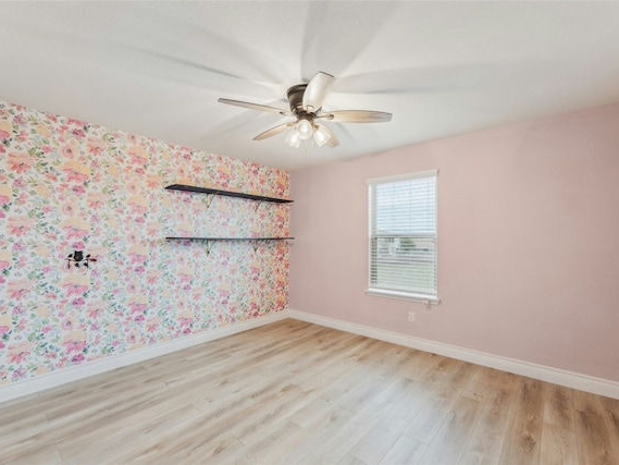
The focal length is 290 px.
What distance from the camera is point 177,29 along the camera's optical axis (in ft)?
5.31

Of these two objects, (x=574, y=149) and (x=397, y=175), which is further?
(x=397, y=175)

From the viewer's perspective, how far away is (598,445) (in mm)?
1818

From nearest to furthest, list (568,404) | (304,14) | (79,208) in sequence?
(304,14) → (568,404) → (79,208)

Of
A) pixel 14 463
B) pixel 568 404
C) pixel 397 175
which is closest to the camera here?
pixel 14 463

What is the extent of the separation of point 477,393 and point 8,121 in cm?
464

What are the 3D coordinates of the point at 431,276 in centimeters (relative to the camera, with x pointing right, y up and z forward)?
(146, -52, 342)

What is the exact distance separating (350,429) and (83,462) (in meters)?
1.67

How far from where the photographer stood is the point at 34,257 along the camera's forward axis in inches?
104

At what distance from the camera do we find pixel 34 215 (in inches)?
104

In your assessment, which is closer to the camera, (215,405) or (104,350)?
(215,405)

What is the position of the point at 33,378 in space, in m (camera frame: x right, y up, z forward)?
(-2.41, -1.27, 2.59)

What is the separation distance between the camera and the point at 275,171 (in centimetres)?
478

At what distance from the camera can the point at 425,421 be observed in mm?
2099

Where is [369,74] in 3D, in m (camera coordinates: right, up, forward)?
(0.42, 1.09, 1.99)

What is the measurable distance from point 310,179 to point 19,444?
13.1 feet

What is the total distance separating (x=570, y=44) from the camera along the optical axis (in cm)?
165

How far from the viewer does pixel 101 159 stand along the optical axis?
302cm

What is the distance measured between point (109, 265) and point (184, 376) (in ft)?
4.52

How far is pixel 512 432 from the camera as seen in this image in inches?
77.0

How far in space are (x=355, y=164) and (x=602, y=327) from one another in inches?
121

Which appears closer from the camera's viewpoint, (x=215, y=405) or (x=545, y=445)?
(x=545, y=445)

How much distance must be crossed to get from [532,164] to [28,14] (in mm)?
3820
